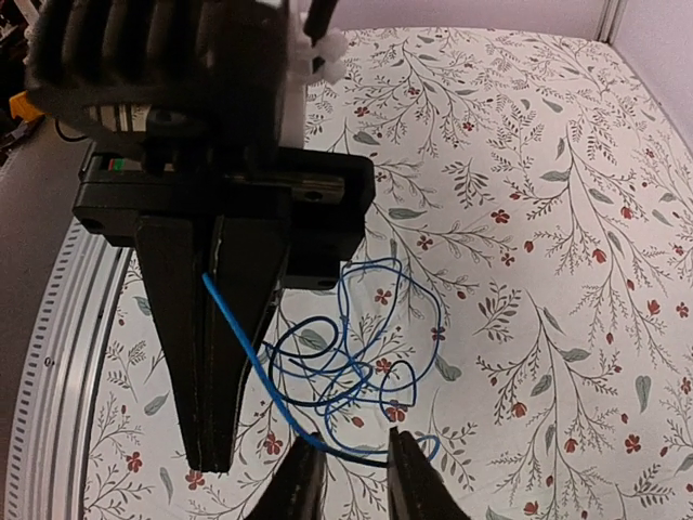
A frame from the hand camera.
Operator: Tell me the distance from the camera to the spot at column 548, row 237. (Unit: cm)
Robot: 30.8cm
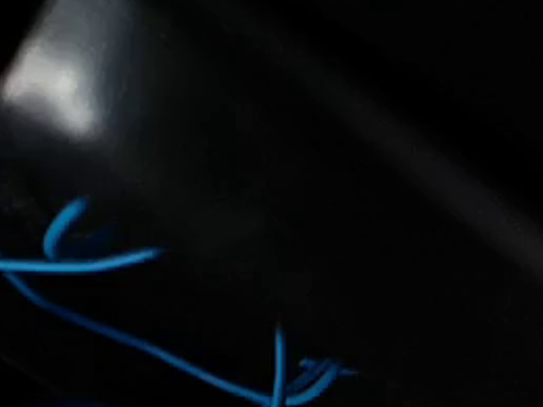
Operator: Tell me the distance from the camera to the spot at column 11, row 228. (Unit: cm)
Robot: 11.4cm
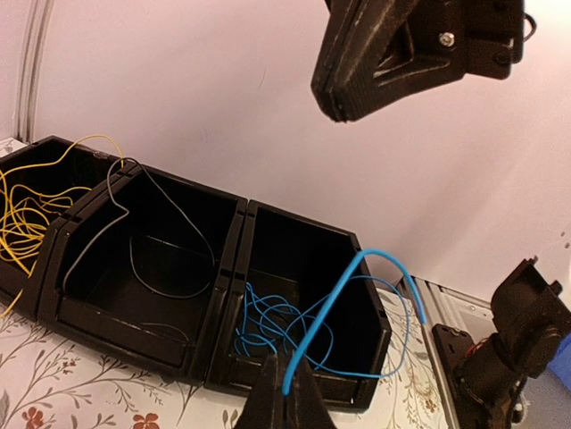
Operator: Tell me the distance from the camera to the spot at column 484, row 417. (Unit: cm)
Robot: 21.6cm
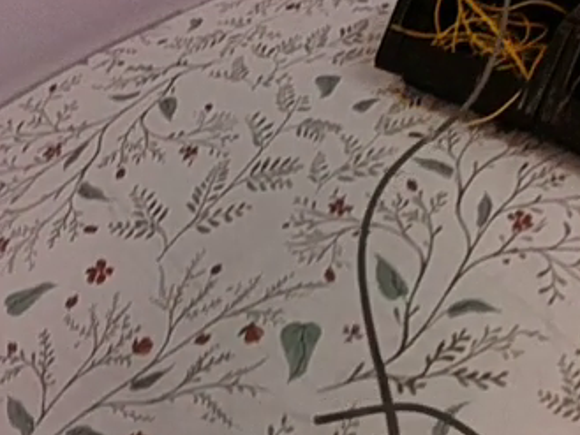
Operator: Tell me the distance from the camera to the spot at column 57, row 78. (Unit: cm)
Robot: 47.1cm
